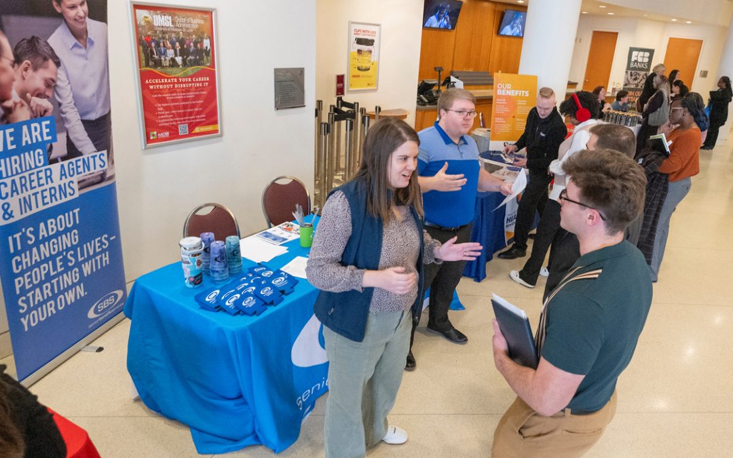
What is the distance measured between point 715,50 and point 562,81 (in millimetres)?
13138

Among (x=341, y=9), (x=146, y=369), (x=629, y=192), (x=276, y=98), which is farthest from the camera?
(x=341, y=9)

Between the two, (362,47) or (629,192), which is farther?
(362,47)

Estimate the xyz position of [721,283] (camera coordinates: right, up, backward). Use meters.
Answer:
(3.32, -0.51, -4.49)

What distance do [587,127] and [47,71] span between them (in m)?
3.42

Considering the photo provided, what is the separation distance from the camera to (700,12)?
1213cm

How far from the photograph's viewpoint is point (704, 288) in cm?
438

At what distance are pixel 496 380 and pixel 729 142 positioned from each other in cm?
1314

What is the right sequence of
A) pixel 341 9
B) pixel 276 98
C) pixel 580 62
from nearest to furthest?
1. pixel 276 98
2. pixel 341 9
3. pixel 580 62

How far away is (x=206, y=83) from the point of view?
375cm

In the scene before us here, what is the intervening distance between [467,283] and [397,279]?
271 cm

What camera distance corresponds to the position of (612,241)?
1446mm

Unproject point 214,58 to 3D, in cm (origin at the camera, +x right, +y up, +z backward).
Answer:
(-119, 133, -375)

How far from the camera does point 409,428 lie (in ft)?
8.41

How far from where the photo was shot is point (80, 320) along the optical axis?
9.74 feet

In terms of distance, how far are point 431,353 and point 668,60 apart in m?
16.3

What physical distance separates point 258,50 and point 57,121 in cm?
195

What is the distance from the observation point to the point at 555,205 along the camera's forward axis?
3787 millimetres

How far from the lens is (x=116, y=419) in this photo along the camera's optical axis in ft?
8.27

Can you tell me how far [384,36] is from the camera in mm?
7547

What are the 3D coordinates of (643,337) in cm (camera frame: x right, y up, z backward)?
(206, -81, -357)

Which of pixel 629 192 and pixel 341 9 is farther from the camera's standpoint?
pixel 341 9
